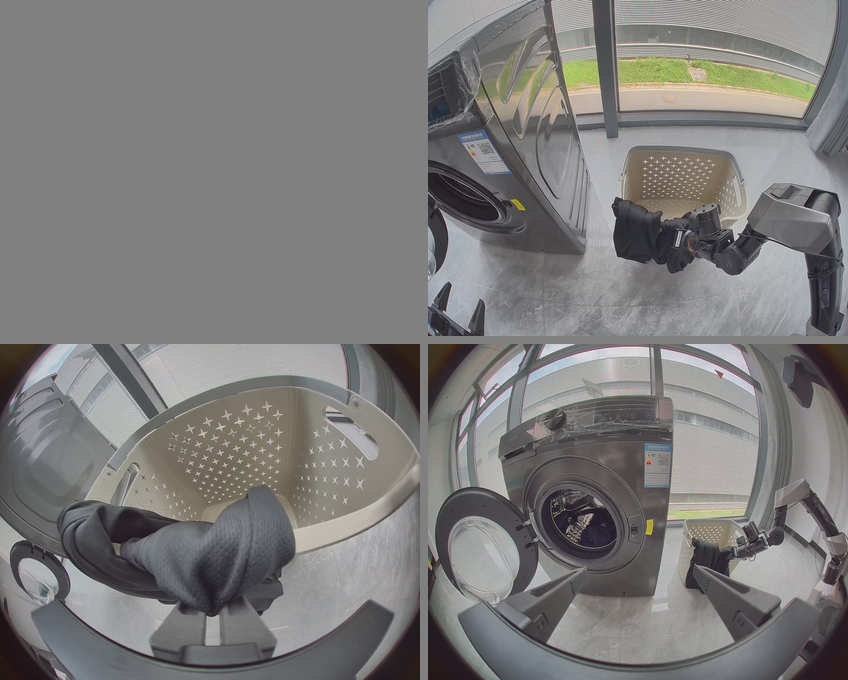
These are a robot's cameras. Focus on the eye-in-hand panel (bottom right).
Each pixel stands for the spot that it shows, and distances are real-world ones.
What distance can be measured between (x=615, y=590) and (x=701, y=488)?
121.6cm

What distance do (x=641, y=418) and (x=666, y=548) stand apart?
910mm

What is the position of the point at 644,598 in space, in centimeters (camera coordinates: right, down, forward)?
(3.9, 48.2, 53.6)

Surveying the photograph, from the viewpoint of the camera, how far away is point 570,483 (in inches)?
11.07

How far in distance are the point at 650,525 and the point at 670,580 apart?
526mm

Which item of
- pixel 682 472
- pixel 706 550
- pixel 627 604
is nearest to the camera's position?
pixel 706 550

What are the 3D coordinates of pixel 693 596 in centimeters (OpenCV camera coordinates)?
(32.4, 48.7, 52.1)

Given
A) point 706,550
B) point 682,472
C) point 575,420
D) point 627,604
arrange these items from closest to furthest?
point 575,420 → point 706,550 → point 627,604 → point 682,472

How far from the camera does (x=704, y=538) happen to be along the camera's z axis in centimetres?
69.2

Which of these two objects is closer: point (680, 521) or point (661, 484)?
point (661, 484)

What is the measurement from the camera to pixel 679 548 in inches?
35.39

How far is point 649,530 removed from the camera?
1.128 feet

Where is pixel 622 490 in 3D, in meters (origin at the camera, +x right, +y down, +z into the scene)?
(-0.042, -0.057, 0.294)

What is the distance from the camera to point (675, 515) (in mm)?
1246

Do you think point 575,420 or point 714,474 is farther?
point 714,474

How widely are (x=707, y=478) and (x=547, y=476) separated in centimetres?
132.0

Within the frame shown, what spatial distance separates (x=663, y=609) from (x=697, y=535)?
488 mm

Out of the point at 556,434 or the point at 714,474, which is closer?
the point at 556,434

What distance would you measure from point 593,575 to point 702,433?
1.402 meters

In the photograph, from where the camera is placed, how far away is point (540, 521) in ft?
1.082

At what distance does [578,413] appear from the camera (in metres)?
0.200

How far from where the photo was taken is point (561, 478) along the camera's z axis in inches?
10.87

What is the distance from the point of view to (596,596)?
0.534m
